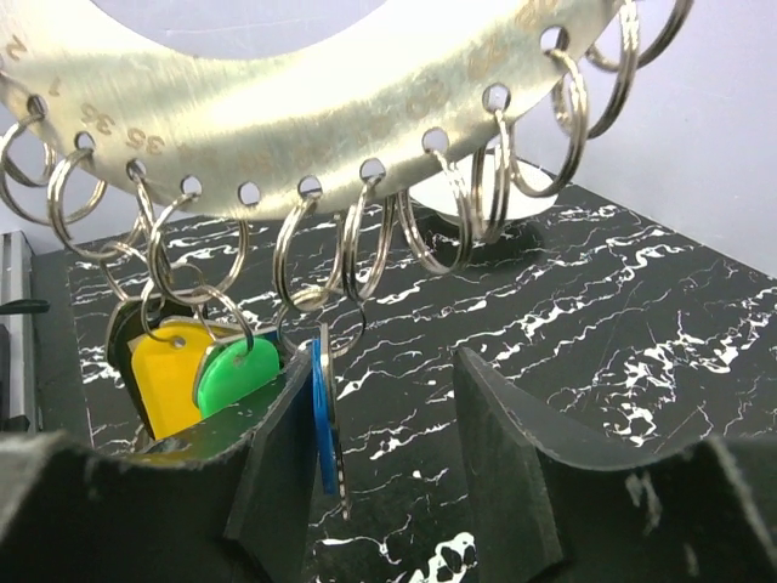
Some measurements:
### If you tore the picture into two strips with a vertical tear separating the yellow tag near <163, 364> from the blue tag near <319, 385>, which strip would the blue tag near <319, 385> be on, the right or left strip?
right

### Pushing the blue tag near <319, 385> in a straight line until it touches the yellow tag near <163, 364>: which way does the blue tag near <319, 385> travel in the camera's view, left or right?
left

